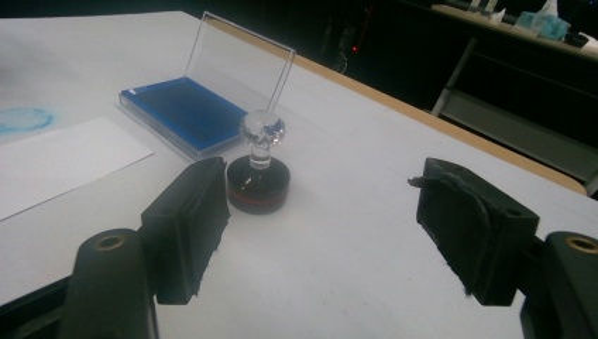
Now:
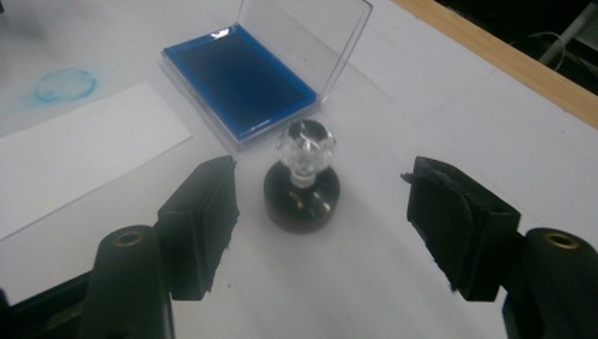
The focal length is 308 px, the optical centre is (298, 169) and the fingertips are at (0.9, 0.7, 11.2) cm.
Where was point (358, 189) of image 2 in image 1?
[305, 183]
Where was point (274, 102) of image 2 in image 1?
[225, 125]
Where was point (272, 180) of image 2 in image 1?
[234, 170]
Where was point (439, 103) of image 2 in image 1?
[354, 129]
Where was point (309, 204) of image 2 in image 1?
[267, 184]
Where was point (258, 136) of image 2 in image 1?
[215, 148]
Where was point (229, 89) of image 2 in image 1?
[185, 117]
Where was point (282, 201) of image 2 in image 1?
[245, 186]
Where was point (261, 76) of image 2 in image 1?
[212, 109]
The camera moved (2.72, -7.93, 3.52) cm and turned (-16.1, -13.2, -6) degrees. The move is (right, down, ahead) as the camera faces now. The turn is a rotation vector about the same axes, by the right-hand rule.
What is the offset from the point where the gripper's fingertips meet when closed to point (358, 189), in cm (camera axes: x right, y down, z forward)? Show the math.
Match in image 1: (305, 183)
Lens distortion: small
Corrected for the turn = (305, 183) rotated by (16.1, 13.2, 6) degrees = (382, 98)
Shift in y = 98 − 189 = -91 px
Pixels from centre = 98 − 169 = -71 px
Depth = (focal length × move down − pixels from centre × move ahead) / shift = (308 × (-7.93) − (-71) × 3.52) / (-91) = (-2442.44 − (-249.92)) / (-91) = -2192.52 / (-91) = 24.1 cm
Right of the camera = (x − centre x) × depth / focal length = (358 − 298) × 24.1 / 308 = 4.7 cm
Down from the camera = (y − centre y) × depth / focal length = (189 − 169) × 24.1 / 308 = 1.6 cm
From the fingertips = (right, down, depth) − fingertips = (4.7, 1.6, 24.1) − (0.9, 0.7, 11.2) = (3.8, 0.9, 12.9) cm
Between the fingers? no
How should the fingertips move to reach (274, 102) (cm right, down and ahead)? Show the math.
Match in image 1: (225, 125)
Lens distortion: small
Corrected for the turn = (225, 125) rotated by (16.1, 13.2, 6) degrees = (305, 28)
Shift in y = 28 − 102 = -74 px
Pixels from centre = 28 − 169 = -141 px
Depth = (focal length × move down − pixels from centre × move ahead) / shift = (308 × (-7.93) − (-141) × 3.52) / (-74) = (-2442.44 − (-496.32)) / (-74) = -1946.12 / (-74) = 26.3 cm
Right of the camera = (x − centre x) × depth / focal length = (274 − 298) × 26.3 / 308 = -2.0 cm
Down from the camera = (y − centre y) × depth / focal length = (102 − 169) × 26.3 / 308 = -5.7 cm
From the fingertips = (right, down, depth) − fingertips = (-2.0, -5.7, 26.3) − (0.9, 0.7, 11.2) = (-2.9, -6.4, 15.1) cm
Between the fingers? no
